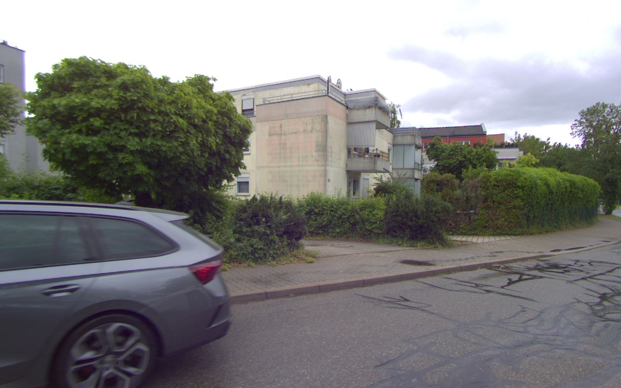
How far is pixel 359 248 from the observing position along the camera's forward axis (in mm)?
10385

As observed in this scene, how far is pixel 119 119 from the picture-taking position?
21.5ft

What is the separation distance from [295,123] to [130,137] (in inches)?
554

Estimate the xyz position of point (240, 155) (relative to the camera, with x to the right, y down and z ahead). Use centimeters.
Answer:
(-179, -95, 911)

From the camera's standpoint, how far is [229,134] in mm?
8103

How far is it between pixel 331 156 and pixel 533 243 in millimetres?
10451

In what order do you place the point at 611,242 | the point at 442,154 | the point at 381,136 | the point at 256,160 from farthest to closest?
the point at 442,154
the point at 381,136
the point at 256,160
the point at 611,242

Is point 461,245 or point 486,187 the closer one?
point 461,245

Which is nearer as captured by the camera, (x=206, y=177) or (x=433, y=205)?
(x=206, y=177)

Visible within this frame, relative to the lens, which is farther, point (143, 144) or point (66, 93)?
point (66, 93)

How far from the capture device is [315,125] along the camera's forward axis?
64.1 ft

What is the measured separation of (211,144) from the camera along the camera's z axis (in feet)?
24.5

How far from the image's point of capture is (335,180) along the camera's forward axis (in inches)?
817

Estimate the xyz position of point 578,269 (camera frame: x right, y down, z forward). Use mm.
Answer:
(6342, 1721, 8650)

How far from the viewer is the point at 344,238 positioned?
13545mm

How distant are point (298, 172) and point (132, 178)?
13.6 meters

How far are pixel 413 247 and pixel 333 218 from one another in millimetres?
3961

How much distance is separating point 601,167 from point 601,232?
29958 mm

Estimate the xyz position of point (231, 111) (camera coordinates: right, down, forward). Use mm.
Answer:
(-1867, -1849, 8352)

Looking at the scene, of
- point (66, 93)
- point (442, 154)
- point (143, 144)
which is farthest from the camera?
point (442, 154)

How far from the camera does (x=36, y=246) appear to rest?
2.70 meters

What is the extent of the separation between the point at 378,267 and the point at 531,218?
44.4 ft

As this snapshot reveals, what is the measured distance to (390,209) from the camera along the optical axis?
481 inches
